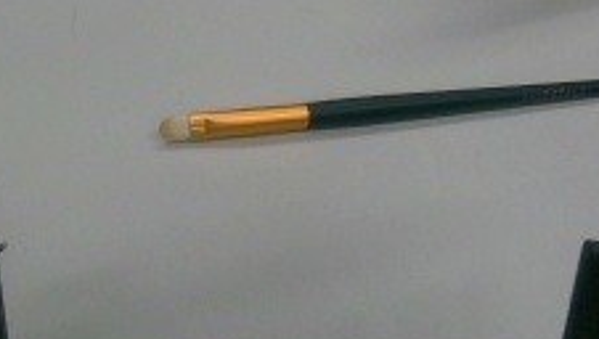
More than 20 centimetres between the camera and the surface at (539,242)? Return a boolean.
False
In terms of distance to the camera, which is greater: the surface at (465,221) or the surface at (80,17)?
surface at (80,17)
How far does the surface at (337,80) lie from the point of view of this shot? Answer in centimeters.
19.5
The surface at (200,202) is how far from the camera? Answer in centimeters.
15.6
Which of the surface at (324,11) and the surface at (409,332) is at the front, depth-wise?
surface at (409,332)
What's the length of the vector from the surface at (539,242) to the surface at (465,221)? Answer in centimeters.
2.1
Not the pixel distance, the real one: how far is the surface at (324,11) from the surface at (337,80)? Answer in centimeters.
3.5
